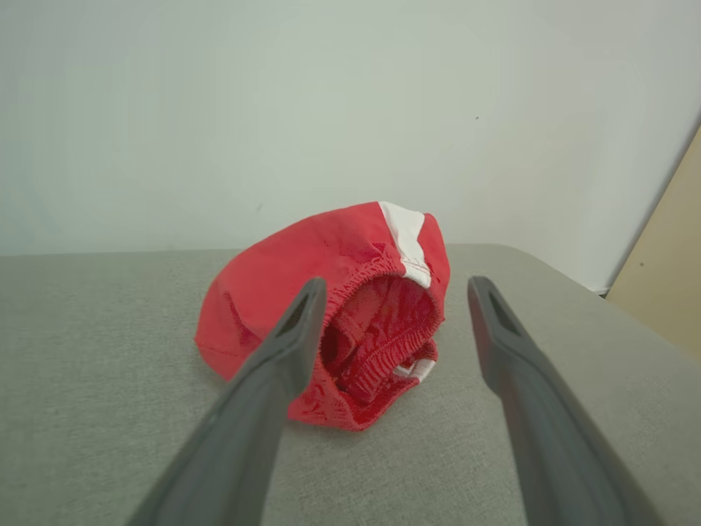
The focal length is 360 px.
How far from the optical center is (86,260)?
367 mm

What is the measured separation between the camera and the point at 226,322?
227mm

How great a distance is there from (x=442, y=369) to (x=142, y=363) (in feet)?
0.732

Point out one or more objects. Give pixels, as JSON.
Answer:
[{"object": "garment", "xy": [335, 299]}]

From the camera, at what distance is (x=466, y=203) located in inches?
30.64

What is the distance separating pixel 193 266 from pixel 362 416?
0.826 feet

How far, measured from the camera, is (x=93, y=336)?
267mm

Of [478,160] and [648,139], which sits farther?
[648,139]

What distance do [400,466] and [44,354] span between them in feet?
0.786

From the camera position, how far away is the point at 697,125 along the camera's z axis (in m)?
1.039

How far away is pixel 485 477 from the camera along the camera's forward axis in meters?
0.216

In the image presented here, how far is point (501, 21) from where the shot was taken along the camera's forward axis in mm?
626

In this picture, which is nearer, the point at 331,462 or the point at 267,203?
the point at 331,462

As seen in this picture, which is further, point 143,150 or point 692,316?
point 692,316

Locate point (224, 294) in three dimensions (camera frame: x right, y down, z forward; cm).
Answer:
(-7.7, 2.0, 23.4)

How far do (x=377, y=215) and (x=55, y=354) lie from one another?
0.230 metres

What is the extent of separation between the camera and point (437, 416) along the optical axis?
0.250m

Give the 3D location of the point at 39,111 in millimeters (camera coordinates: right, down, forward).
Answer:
(-358, -175, 448)
